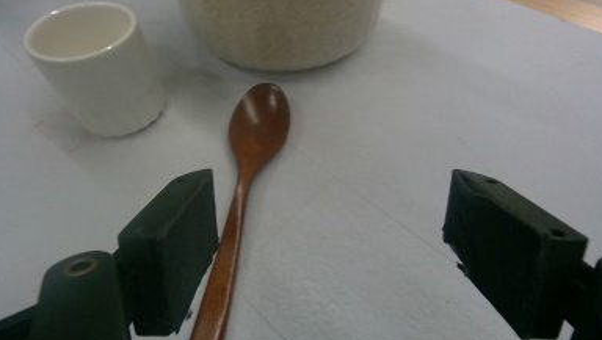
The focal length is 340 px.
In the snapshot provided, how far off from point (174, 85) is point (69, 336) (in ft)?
0.831

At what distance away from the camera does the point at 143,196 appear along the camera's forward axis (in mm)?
214

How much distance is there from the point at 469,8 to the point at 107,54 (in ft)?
1.089

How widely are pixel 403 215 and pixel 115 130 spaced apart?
0.199 meters

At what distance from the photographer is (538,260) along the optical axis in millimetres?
68

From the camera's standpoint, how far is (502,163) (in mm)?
229

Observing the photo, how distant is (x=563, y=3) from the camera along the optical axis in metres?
0.382

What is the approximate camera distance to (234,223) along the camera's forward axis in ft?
0.640

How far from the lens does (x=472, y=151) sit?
0.236 meters

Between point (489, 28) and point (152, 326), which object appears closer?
point (152, 326)

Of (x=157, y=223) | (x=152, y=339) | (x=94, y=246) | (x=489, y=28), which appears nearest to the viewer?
(x=157, y=223)

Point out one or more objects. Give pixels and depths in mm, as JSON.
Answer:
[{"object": "spoon", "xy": [246, 190], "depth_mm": 209}, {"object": "cup", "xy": [94, 66], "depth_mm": 191}]

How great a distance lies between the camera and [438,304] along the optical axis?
0.580 ft

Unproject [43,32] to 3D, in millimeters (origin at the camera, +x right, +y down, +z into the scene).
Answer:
(-158, -85, 207)

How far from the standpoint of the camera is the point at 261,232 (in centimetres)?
20.0

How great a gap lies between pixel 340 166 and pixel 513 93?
6.29 inches

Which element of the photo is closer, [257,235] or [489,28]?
[257,235]

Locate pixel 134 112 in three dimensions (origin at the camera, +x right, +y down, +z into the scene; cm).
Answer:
(-11.2, -3.9, 22.7)
